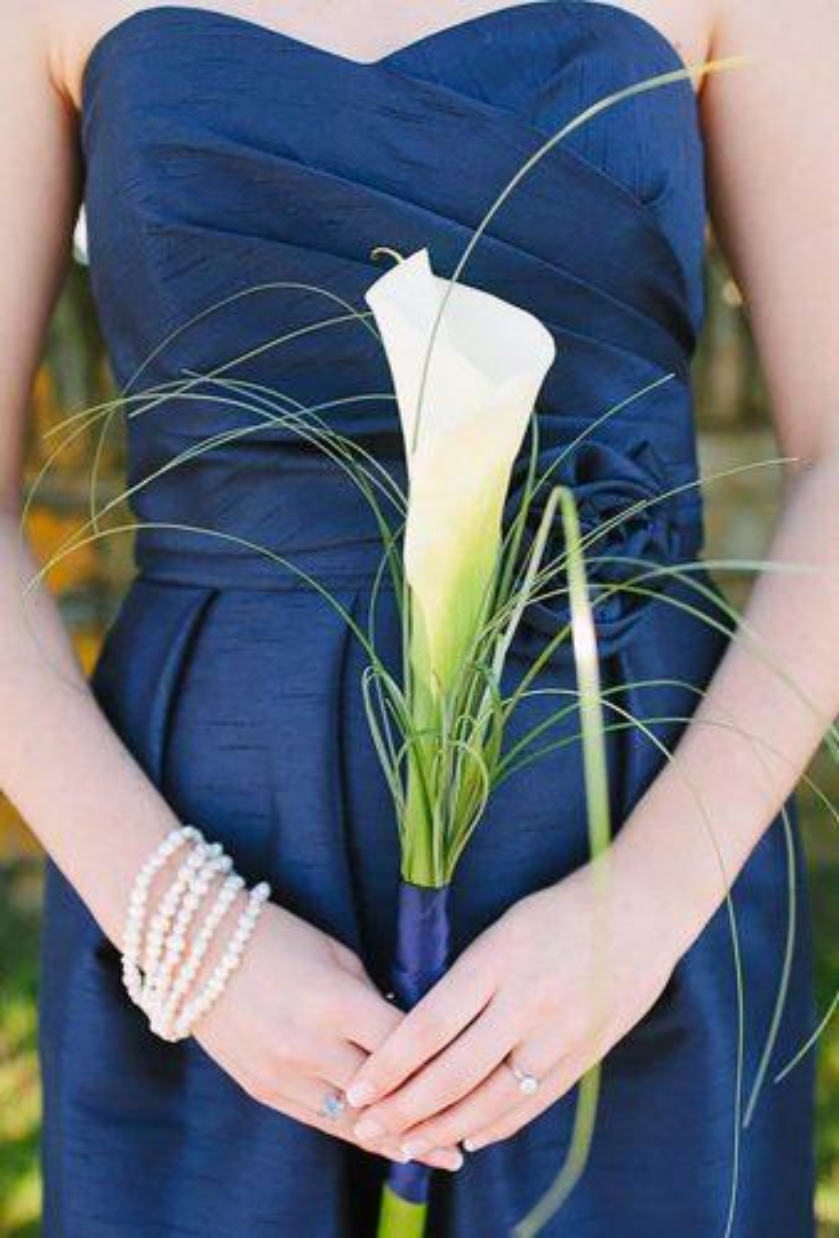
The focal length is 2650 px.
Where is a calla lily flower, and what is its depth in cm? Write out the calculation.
Pixel: (456, 444)
Edges: (426, 251), (436, 696)
Size in the image = sqrt((436 - 426)^2 + (696 - 251)^2) = 445 px
Real size: about 16.8 cm
Distance from the camera = focal length * real size / size in the image = 2650 * 16.8 / 445 = 100.0 cm
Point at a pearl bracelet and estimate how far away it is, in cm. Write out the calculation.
Pixel: (172, 929)
Edges: (162, 1036), (204, 838)
Size in the image = sqrt((204 - 162)^2 + (1036 - 838)^2) = 202 px
Real size: about 8.8 cm
Distance from the camera = focal length * real size / size in the image = 2650 * 8.8 / 202 = 115.4 cm
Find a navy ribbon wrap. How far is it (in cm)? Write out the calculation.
Pixel: (414, 986)
Edges: (409, 1202), (421, 887)
Size in the image = sqrt((421 - 409)^2 + (1202 - 887)^2) = 315 px
Real size: about 13.2 cm
Distance from the camera = focal length * real size / size in the image = 2650 * 13.2 / 315 = 111.0 cm
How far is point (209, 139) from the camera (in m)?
1.195
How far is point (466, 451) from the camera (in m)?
0.984
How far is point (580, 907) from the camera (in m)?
1.130
